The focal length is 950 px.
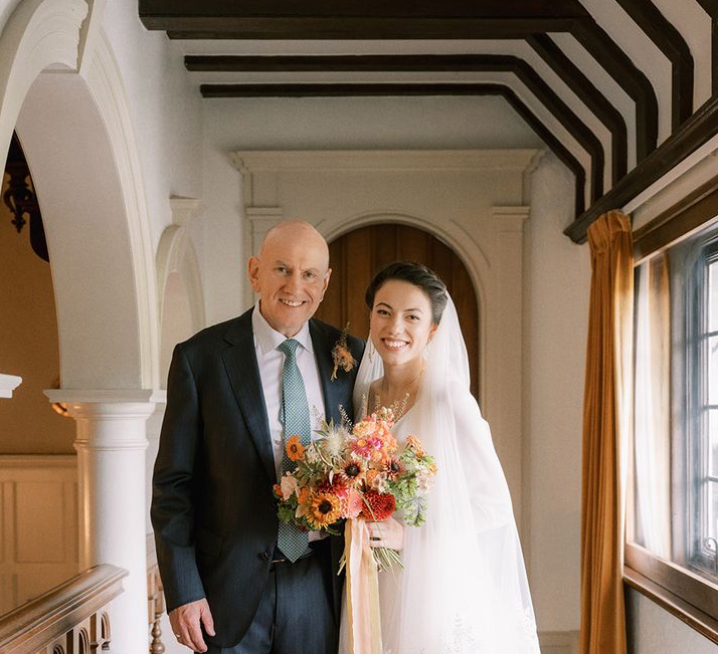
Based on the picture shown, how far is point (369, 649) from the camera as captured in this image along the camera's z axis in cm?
246

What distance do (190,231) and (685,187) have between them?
2.67 m

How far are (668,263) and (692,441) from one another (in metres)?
0.79

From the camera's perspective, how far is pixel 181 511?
2.49 meters

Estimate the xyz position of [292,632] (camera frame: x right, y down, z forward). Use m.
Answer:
(-0.18, 0.81, 2.49)

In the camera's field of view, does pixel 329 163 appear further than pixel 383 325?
Yes

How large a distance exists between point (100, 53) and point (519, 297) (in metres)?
3.31

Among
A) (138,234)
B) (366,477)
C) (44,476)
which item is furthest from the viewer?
(44,476)

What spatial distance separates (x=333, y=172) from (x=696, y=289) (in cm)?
268

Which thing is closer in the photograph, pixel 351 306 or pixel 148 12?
pixel 148 12

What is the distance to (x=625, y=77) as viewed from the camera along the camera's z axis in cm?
411

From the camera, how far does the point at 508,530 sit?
9.25 feet

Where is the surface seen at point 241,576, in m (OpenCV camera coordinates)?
(-0.30, 0.65, 2.46)

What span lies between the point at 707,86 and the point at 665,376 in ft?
4.54

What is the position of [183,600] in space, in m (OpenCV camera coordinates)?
(-0.45, 0.71, 2.45)

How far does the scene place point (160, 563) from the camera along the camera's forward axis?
2.50 metres

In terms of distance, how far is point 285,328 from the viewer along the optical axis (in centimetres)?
258

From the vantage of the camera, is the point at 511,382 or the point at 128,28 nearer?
the point at 128,28

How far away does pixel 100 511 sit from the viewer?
3.68 metres

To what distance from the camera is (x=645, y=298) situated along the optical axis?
4.48m

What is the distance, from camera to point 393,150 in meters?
5.85

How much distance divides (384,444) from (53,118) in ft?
5.75

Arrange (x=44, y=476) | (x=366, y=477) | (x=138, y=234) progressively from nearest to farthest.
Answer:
1. (x=366, y=477)
2. (x=138, y=234)
3. (x=44, y=476)
